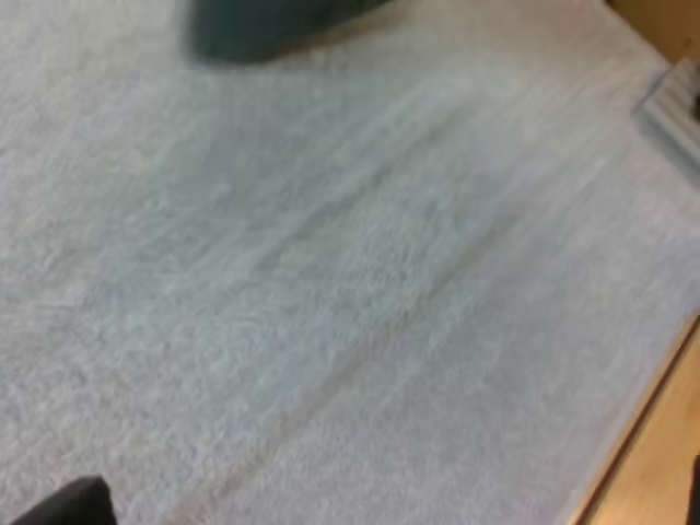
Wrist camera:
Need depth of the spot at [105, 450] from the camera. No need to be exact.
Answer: 27 cm
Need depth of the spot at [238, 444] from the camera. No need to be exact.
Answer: 29 cm
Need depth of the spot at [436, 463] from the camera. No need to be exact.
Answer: 33 cm
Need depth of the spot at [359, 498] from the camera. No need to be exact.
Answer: 31 cm
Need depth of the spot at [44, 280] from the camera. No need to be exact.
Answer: 29 cm
